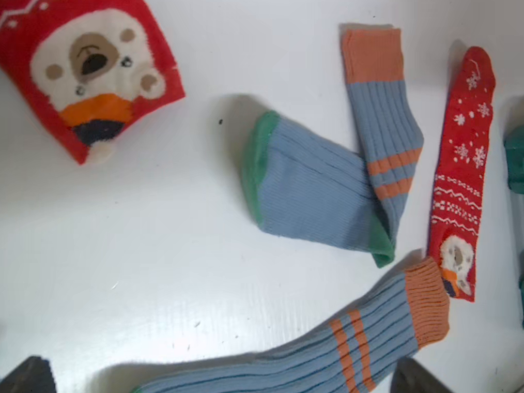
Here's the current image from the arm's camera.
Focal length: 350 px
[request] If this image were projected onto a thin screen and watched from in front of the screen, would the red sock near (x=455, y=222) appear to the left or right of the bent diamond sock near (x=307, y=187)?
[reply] right
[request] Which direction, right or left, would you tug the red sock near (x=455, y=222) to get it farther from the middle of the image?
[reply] right
